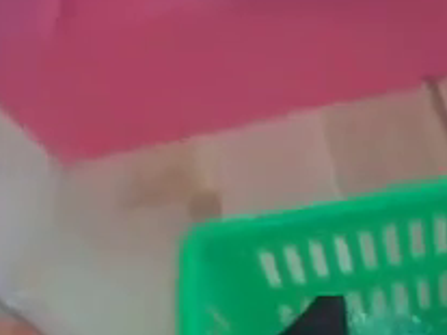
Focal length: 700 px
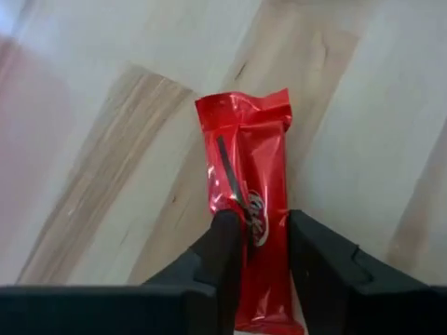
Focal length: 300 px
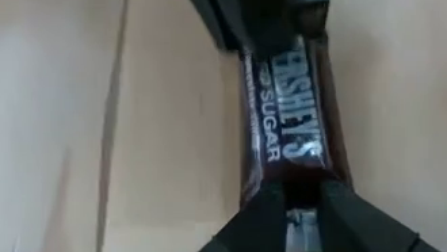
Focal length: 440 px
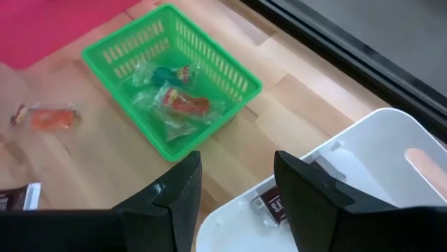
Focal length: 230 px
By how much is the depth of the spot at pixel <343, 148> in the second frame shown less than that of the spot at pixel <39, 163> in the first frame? 190 millimetres
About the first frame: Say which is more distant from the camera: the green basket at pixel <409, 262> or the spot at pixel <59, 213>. the spot at pixel <59, 213>
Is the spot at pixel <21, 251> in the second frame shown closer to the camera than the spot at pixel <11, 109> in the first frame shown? yep
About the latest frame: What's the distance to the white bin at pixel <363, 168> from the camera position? 239 millimetres
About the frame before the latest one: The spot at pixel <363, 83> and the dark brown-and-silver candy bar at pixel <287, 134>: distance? 27 millimetres
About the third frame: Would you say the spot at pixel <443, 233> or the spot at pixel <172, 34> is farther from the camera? the spot at pixel <172, 34>
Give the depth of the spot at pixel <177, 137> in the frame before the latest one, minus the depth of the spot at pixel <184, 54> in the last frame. -165 millimetres
